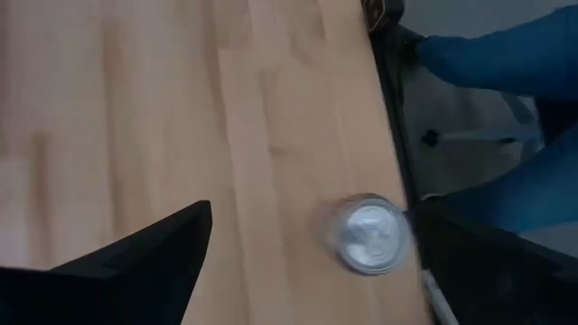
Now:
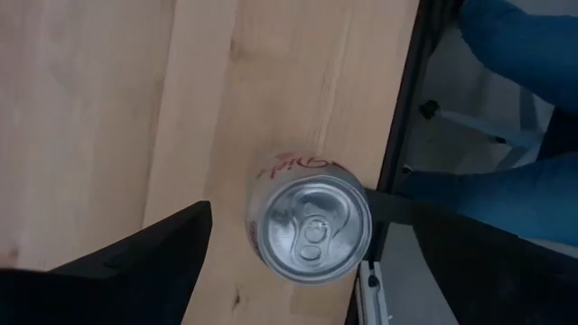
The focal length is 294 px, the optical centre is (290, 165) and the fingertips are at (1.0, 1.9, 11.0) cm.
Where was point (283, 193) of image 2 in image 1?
[346, 221]
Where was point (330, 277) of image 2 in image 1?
[396, 264]
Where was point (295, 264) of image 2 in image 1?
[372, 262]
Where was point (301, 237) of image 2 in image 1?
[367, 244]
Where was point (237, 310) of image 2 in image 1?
out of view
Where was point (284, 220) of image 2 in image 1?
[353, 237]
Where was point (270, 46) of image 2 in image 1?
[294, 141]
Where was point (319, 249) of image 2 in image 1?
[381, 247]
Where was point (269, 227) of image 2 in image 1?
[346, 246]
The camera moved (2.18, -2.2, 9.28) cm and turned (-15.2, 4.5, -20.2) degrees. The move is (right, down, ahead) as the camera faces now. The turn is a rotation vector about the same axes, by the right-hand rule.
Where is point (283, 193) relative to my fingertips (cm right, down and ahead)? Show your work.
In image 1: (346, 221)
Lens distortion: small
Corrected for the turn = (346, 221) rotated by (15.2, -4.5, 20.2) degrees = (313, 155)
Parallax in y = 155 − 193 = -38 px
Pixels from centre = 155 − 165 = -10 px
Depth = (focal length × move down − pixels from centre × move ahead) ÷ parallax = (294 × (-2.2) − (-10) × 9.28) ÷ (-38) = (-646.8 − (-92.8)) ÷ (-38) = -554 ÷ (-38) = 14.6 cm
Right of the camera = (x − centre x) × depth ÷ focal length = (283 − 290) × 14.6 ÷ 294 = -0.3 cm
Down from the camera = (y − centre y) × depth ÷ focal length = (193 − 165) × 14.6 ÷ 294 = 1.4 cm
Offset = (right, down, depth) − fingertips = (-0.3, 1.4, 14.6) − (1.0, 1.9, 11.0) = (-1.3, -0.5, 3.6) cm
Between the fingers? no
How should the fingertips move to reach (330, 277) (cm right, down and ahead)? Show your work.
In image 1: (396, 264)
Lens distortion: small
Corrected for the turn = (396, 264) rotated by (15.2, -4.5, 20.2) degrees = (341, 207)
Parallax in y = 207 − 277 = -70 px
Pixels from centre = 207 − 165 = 42 px
Depth = (focal length × move down − pixels from centre × move ahead) ÷ parallax = (294 × (-2.2) − 42 × 9.28) ÷ (-70) = (-646.8 − 389.76) ÷ (-70) = -1036.56 ÷ (-70) = 14.8 cm
Right of the camera = (x − centre x) × depth ÷ focal length = (330 − 290) × 14.8 ÷ 294 = 2.0 cm
Down from the camera = (y − centre y) × depth ÷ focal length = (277 − 165) × 14.8 ÷ 294 = 5.6 cm
Offset = (right, down, depth) − fingertips = (2.0, 5.6, 14.8) − (1.0, 1.9, 11.0) = (1.0, 3.7, 3.8) cm
Between the fingers? no
